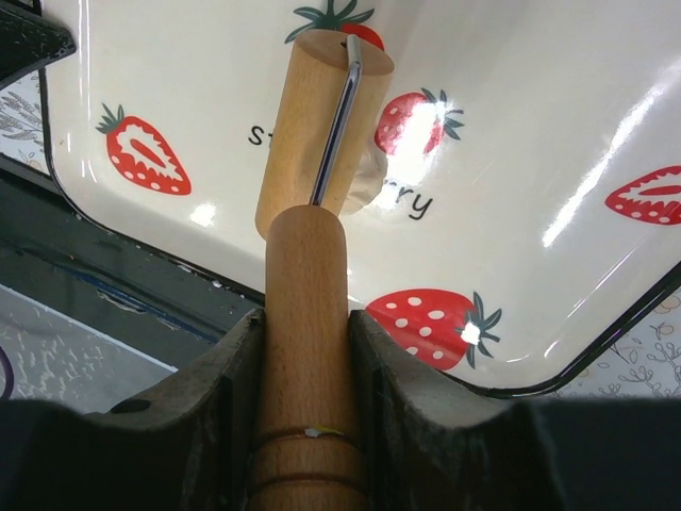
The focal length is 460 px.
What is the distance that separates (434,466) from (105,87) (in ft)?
0.912

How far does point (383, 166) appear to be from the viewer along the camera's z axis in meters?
0.243

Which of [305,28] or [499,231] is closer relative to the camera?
[305,28]

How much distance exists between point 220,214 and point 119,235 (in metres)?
0.089

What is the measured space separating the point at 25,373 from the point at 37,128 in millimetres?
315

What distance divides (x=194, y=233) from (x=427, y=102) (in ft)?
0.564

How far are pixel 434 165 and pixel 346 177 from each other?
66 millimetres

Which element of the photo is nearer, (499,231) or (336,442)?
(336,442)

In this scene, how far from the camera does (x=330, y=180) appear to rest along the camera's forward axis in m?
0.191

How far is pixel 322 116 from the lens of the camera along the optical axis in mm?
179

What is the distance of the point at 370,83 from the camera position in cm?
17.8

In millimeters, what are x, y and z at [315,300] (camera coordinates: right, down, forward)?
(-7, 13, 133)

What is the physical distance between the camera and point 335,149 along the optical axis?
6.97 inches

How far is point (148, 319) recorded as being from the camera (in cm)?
36.8

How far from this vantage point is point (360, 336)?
120mm

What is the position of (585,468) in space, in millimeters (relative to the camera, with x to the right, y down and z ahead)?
(17, 15, 33)

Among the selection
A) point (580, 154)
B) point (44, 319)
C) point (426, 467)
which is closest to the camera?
point (426, 467)

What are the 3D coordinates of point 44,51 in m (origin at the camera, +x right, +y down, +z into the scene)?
(-0.153, -0.105, 0.227)

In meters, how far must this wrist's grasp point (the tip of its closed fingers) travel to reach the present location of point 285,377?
0.034

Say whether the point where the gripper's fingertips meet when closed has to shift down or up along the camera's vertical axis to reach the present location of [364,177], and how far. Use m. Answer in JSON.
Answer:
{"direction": "up", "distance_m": 0.059}

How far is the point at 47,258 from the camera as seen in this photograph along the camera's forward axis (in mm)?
358

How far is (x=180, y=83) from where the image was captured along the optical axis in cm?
24.7

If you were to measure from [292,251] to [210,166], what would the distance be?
0.504ft

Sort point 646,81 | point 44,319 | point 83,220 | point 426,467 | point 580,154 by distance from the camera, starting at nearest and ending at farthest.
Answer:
point 426,467 < point 646,81 < point 580,154 < point 83,220 < point 44,319

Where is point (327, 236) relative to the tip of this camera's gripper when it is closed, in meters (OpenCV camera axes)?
(0.006, -0.026, 0.000)

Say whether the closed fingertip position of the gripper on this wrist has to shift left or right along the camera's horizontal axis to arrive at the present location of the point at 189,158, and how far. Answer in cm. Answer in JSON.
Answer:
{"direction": "left", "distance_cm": 8.1}

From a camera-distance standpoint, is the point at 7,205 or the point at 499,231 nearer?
the point at 499,231
